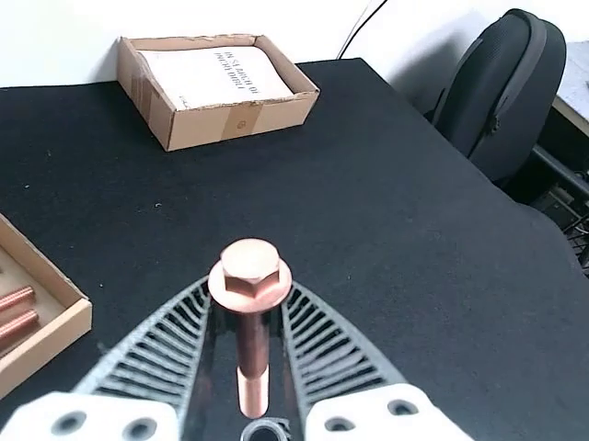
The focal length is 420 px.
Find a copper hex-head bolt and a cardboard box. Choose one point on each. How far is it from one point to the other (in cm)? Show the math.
Copper hex-head bolt: pixel (250, 280), depth ≈ 10.5 cm
Cardboard box: pixel (180, 129), depth ≈ 39.0 cm
Gap across the image ≈ 13.1 cm
Depth gap = 39.0 − 10.5 = 28.5 cm
Straight-line distance = √(gap across the image² + depth gap²) = √(13.1² + 28.5²) = 31.4 cm
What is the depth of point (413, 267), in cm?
43.8
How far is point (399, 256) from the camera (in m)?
0.441
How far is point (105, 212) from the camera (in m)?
0.338
